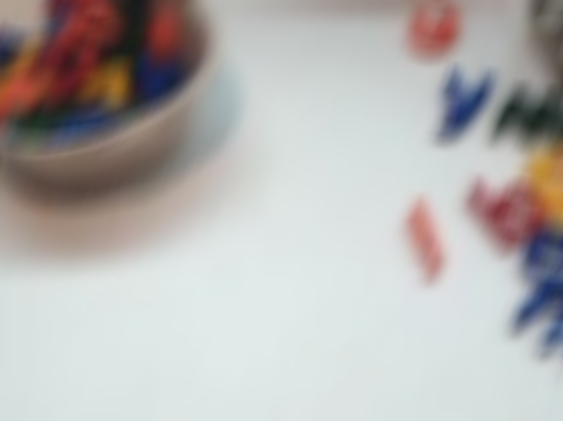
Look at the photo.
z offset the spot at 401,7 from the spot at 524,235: 0.085 metres.
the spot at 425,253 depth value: 0.407 metres.
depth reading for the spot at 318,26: 0.486 metres.
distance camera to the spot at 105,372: 0.374 metres.
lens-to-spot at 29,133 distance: 0.412 metres.
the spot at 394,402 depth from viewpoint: 0.368 metres.
